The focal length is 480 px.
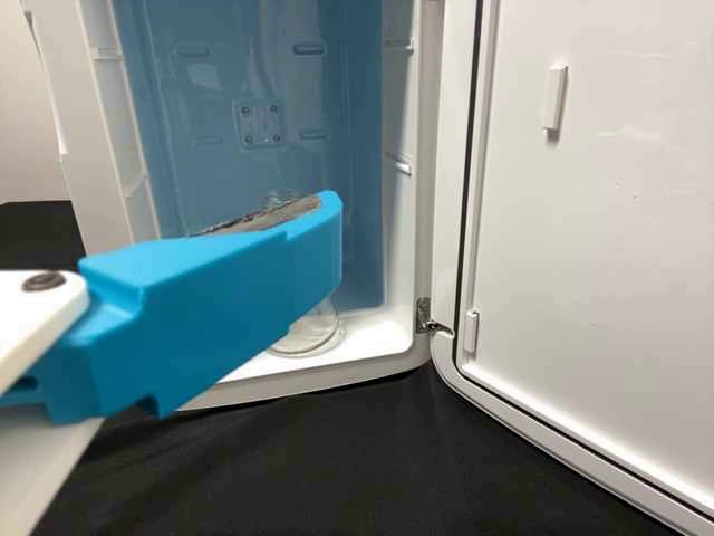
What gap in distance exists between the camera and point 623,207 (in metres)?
0.266

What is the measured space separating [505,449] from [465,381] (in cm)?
5.9

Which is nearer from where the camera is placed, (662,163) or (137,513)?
(662,163)

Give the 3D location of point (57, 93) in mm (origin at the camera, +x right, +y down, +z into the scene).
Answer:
(-175, -104, 292)

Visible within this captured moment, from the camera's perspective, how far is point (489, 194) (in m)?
0.335

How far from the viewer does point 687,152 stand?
9.28 inches

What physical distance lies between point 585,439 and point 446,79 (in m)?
0.255

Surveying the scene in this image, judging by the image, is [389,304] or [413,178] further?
[389,304]

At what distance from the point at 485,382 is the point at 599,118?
0.205m

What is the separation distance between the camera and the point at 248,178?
54.6 centimetres

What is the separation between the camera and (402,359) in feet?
1.429

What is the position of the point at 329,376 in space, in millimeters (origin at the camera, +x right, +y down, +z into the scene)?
(-20, 95, 429)

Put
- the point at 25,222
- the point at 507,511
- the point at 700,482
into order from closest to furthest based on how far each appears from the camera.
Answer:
the point at 700,482 < the point at 507,511 < the point at 25,222

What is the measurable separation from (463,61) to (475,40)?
0.014 meters

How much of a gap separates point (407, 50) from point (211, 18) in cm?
23.4

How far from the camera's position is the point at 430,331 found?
1.358 feet

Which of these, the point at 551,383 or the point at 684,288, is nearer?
the point at 684,288

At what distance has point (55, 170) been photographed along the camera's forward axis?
119.7 cm

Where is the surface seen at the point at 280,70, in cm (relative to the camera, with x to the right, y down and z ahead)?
(-7.5, -20.7, 50.9)

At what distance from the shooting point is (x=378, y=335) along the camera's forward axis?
460 millimetres

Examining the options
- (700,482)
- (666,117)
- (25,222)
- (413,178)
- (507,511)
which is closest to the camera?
(666,117)

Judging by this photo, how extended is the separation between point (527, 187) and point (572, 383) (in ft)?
0.432

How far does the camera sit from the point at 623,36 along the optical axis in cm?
24.6
